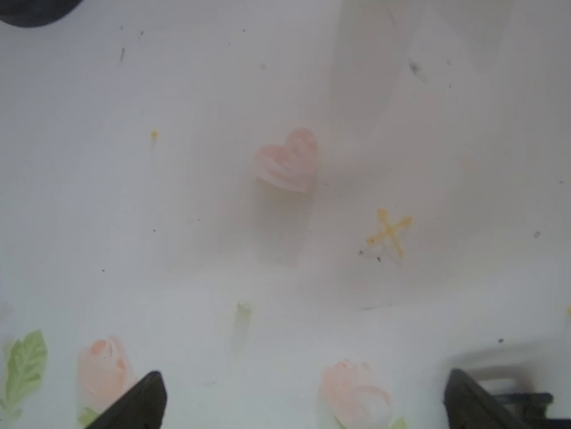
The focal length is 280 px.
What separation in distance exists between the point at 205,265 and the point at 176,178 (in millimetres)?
53

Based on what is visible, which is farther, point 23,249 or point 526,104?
point 23,249

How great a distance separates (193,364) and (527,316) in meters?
0.19

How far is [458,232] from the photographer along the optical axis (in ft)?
0.47

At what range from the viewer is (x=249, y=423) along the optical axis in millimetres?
169

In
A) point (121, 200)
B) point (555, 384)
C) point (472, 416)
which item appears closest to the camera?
point (472, 416)

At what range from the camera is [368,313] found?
153mm

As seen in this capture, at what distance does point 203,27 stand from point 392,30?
10.9 cm

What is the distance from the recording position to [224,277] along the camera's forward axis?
173 millimetres

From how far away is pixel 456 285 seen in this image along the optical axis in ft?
0.47

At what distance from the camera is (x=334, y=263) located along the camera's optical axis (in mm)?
157

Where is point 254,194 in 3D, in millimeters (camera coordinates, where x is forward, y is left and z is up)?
(168, 18, 11)

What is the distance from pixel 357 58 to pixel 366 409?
0.18 metres

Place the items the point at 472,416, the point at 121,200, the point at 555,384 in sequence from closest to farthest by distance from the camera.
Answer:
the point at 472,416 < the point at 555,384 < the point at 121,200

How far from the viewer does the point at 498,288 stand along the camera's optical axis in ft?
0.45

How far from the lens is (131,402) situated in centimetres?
7.6

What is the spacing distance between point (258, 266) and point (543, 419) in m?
0.16

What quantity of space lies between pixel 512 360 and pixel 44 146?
1.005ft

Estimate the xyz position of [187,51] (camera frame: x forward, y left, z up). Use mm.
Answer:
(177, 58, 91)

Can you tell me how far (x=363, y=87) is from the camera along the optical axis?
0.15m

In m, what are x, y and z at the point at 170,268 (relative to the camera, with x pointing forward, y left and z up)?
(0.181, 0.071, -0.032)

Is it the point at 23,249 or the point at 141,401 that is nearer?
the point at 141,401

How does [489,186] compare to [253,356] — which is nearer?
[489,186]
